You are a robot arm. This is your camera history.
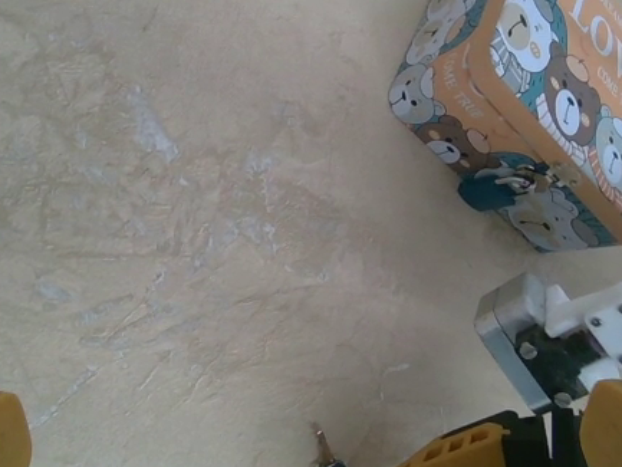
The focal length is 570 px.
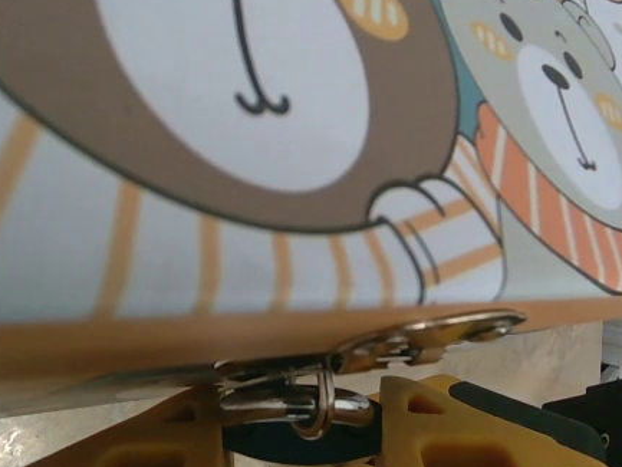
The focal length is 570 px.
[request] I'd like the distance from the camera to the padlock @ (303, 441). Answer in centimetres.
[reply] About 8.1 centimeters.
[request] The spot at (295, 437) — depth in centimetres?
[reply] About 8.2 centimeters.
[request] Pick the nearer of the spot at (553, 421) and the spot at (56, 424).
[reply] The spot at (553, 421).
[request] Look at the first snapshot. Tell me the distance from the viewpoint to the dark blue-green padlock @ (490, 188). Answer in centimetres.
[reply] About 33.7 centimeters.
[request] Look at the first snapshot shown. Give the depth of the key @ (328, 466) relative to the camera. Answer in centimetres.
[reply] About 26.9 centimeters.
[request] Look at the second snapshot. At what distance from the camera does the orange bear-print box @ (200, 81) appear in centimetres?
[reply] About 3.9 centimeters.
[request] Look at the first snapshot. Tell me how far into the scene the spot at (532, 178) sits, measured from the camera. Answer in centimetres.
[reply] About 32.0 centimeters.
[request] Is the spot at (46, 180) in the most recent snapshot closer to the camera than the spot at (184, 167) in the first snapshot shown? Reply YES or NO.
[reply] YES.
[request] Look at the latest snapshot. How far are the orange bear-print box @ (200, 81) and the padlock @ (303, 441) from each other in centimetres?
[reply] About 5.9 centimeters.
